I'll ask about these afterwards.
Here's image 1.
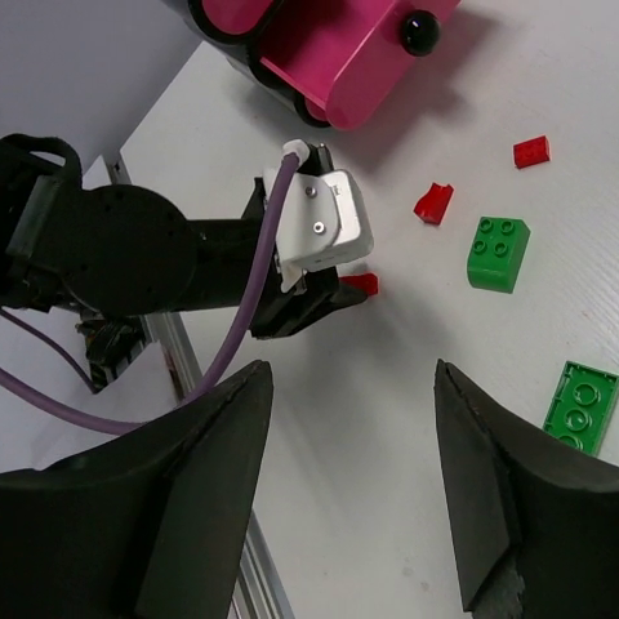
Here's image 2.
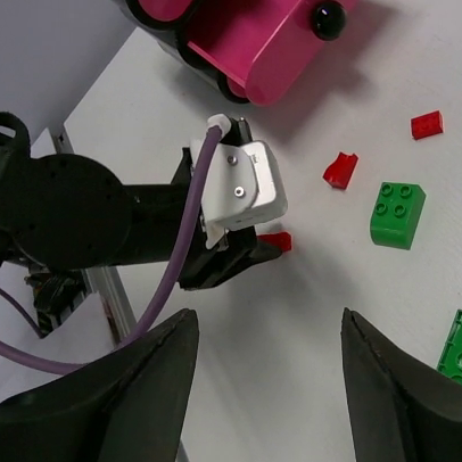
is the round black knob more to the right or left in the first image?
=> Right.
